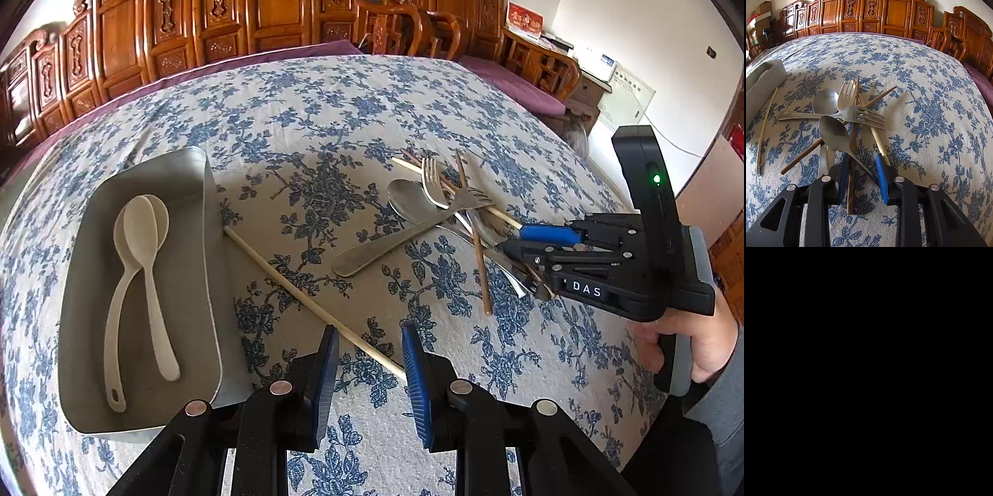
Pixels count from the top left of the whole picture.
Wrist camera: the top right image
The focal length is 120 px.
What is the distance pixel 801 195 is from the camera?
2.34 inches

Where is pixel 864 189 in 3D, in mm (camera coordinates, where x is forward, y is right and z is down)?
(109, -5, 69)

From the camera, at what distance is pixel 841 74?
0.727ft

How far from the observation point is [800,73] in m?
0.23

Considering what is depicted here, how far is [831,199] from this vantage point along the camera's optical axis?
59 mm

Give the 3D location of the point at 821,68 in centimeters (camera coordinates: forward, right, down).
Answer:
(24.1, -11.1, -13.4)

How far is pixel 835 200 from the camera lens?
5.9cm

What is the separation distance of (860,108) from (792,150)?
0.11 meters

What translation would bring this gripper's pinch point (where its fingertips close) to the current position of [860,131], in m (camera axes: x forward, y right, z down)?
(0.021, -0.006, -0.032)

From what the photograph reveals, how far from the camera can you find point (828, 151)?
0.12 meters

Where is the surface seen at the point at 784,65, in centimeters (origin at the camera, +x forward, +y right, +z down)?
(27.8, -27.9, -20.1)

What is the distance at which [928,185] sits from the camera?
0.365 feet

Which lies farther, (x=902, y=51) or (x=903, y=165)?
(x=902, y=51)

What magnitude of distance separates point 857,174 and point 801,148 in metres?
0.08

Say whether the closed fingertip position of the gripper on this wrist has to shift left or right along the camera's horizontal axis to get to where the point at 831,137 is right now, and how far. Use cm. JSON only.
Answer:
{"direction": "left", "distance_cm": 3.4}

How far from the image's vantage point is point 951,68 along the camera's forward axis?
11.81 inches

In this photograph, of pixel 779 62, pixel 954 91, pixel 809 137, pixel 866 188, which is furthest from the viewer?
pixel 954 91

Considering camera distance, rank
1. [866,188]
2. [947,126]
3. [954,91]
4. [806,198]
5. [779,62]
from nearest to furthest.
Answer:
[806,198] < [866,188] < [947,126] < [779,62] < [954,91]

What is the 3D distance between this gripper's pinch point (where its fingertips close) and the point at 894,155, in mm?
37

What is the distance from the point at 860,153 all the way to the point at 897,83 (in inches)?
5.97

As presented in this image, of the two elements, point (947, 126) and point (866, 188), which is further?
point (947, 126)

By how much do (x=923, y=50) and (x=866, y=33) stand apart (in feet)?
2.51

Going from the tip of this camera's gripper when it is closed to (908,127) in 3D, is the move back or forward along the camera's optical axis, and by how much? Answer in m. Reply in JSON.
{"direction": "forward", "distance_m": 0.028}

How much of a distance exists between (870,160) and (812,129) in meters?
0.09

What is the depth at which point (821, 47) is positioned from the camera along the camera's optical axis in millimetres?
338

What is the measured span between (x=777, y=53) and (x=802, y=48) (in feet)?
0.68
